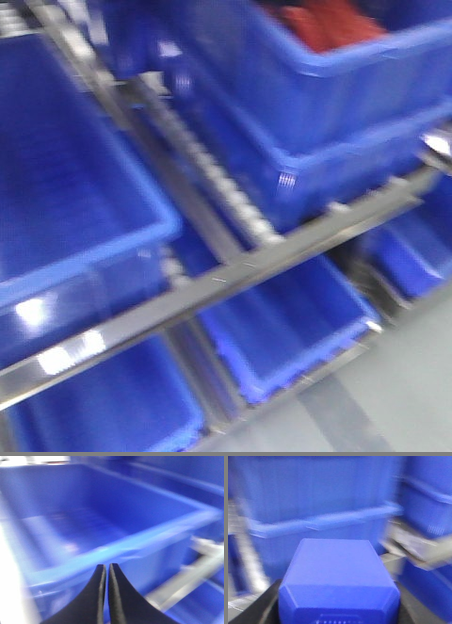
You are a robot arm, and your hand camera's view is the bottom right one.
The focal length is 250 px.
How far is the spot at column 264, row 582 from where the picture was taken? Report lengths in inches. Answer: 24 inches
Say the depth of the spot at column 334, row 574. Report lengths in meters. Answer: 0.10 meters
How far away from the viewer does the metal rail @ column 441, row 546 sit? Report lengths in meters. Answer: 0.79 meters
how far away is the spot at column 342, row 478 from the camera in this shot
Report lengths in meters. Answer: 0.56 meters
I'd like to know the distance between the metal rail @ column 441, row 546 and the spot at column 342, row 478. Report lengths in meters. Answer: 0.42 meters
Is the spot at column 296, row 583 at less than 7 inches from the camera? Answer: yes
